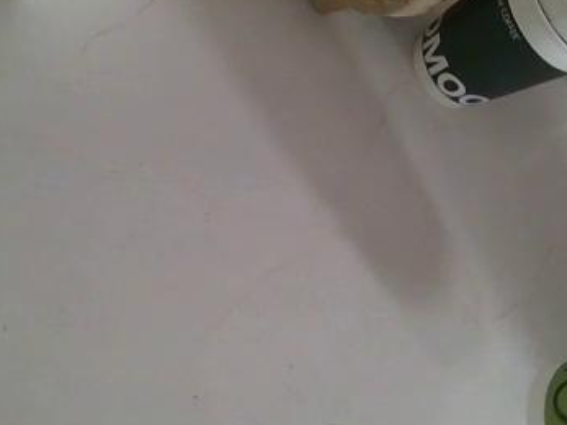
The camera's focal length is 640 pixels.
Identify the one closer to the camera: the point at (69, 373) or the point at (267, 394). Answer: the point at (69, 373)
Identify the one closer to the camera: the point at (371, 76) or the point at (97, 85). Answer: the point at (97, 85)
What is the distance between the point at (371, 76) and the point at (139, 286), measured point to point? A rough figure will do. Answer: 206 millimetres
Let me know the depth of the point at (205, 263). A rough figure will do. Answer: 329 millimetres
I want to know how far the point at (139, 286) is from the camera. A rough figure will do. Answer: 310 millimetres
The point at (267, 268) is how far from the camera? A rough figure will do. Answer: 347 millimetres
